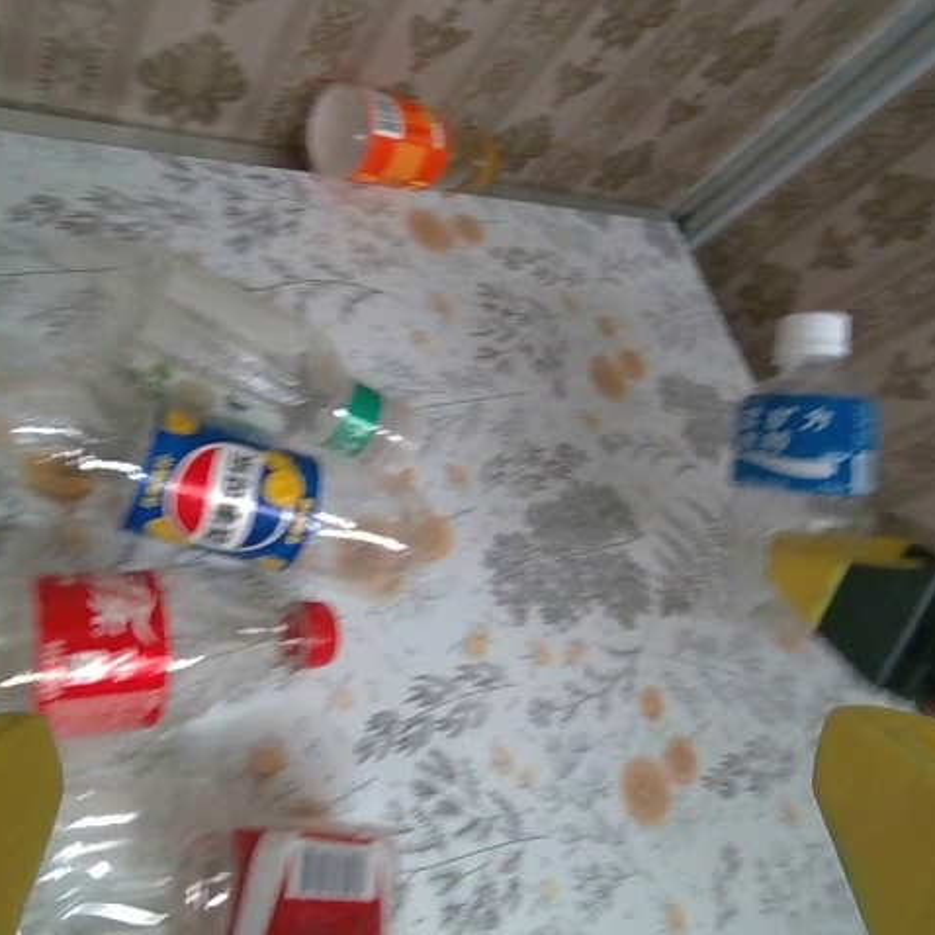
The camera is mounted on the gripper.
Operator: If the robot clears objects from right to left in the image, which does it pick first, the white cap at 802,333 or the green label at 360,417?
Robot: The white cap
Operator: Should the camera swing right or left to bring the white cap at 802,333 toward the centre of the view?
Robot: Right
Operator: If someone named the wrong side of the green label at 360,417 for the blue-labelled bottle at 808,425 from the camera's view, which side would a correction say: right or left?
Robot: Right
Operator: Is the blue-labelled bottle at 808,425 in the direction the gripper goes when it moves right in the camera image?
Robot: Yes
